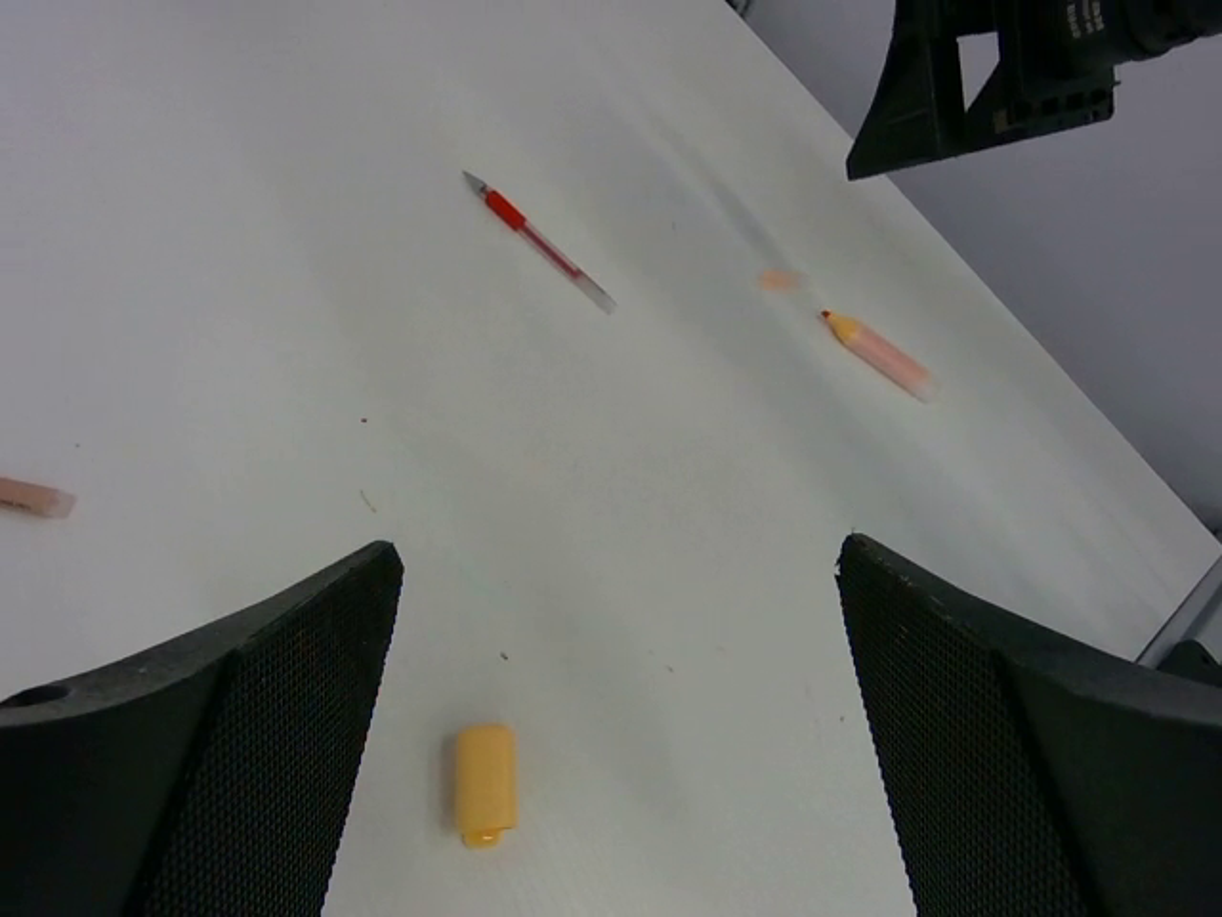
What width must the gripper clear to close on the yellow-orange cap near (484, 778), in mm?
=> 24 mm
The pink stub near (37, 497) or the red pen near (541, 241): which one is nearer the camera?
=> The pink stub
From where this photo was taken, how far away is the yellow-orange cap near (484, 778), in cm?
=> 29.5 cm
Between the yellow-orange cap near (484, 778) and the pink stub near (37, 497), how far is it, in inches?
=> 8.4 in
